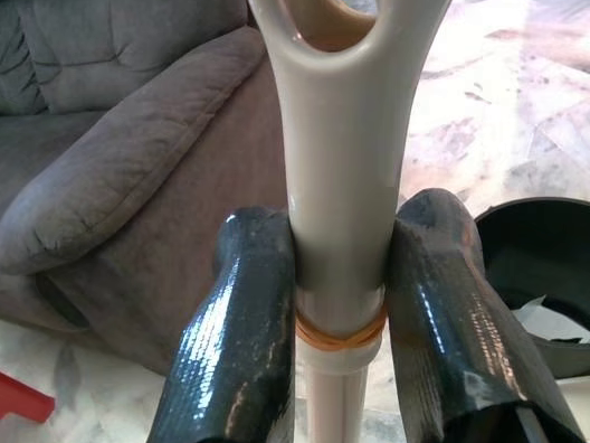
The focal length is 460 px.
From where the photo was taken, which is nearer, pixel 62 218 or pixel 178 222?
pixel 62 218

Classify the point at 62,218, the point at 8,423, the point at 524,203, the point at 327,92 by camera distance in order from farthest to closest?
the point at 8,423, the point at 524,203, the point at 62,218, the point at 327,92

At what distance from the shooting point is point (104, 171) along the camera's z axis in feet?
2.348

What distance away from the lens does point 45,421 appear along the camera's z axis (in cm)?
99.8

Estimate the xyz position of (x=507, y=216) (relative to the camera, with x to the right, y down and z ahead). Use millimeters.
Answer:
(370, -9, 780)

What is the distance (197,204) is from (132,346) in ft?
0.962

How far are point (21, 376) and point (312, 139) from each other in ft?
4.196

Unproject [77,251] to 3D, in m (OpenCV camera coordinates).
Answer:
(-0.319, 0.043, 0.677)

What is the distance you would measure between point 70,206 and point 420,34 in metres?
0.701

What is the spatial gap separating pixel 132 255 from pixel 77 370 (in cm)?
50.4

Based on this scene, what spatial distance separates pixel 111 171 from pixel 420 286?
0.720 meters

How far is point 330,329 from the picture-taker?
0.100 meters

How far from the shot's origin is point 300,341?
108 millimetres

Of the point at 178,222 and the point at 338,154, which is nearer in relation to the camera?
the point at 338,154

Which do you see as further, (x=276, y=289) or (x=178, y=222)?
(x=178, y=222)

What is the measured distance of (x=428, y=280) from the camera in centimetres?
7.0

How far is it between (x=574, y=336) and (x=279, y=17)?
0.946 meters

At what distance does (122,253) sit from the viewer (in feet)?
2.350

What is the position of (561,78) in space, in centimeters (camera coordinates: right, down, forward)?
(85.6, -45.8, 141.5)

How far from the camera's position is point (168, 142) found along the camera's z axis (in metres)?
0.783

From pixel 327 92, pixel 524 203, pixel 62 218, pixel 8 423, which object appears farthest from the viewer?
pixel 8 423

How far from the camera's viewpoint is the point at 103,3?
106.3 cm

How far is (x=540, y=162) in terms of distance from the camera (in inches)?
46.68
